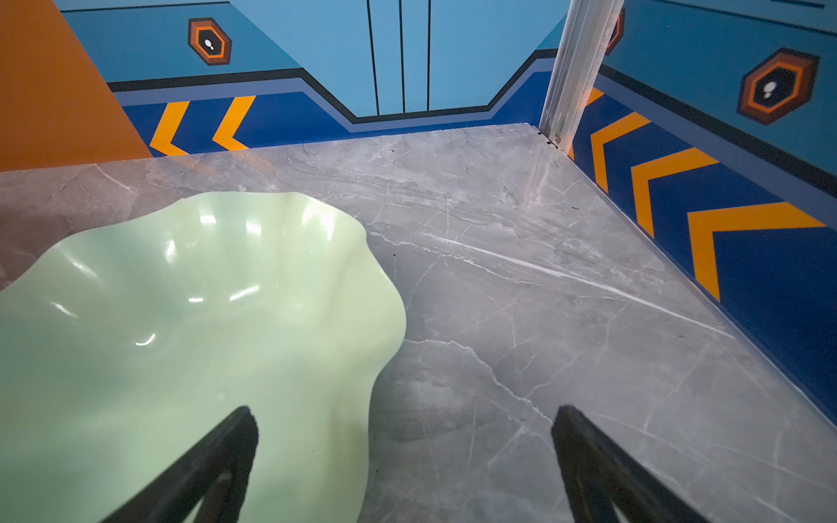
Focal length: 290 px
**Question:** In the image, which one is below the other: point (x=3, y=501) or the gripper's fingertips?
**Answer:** Point (x=3, y=501) appears below the gripper's fingertips in the image.

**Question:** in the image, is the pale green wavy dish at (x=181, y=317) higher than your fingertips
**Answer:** Yes.

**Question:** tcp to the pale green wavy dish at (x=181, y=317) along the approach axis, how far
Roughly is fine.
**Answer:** 10 centimetres ahead.

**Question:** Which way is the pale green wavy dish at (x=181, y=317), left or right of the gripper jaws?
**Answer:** Should be left.

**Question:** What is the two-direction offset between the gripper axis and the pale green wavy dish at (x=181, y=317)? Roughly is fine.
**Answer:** Move 16 centimetres left and 4 centimetres down.

